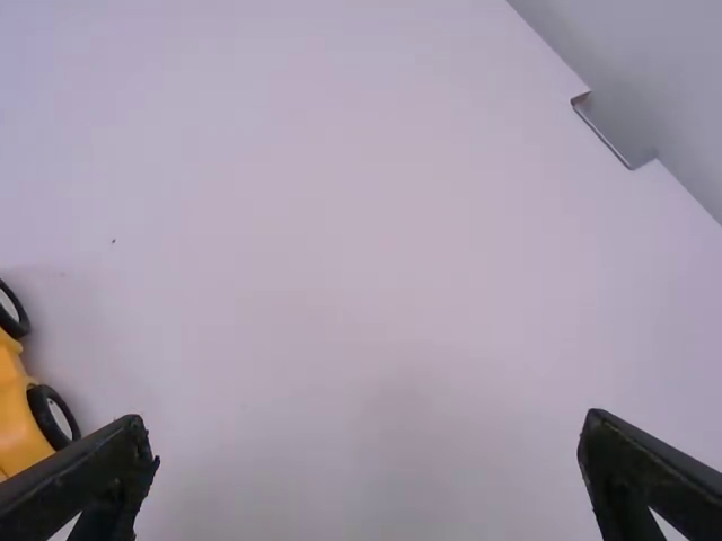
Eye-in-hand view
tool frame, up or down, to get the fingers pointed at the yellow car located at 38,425 Down.
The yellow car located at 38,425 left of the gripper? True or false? True.
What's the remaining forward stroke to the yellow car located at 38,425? 2.8 centimetres.
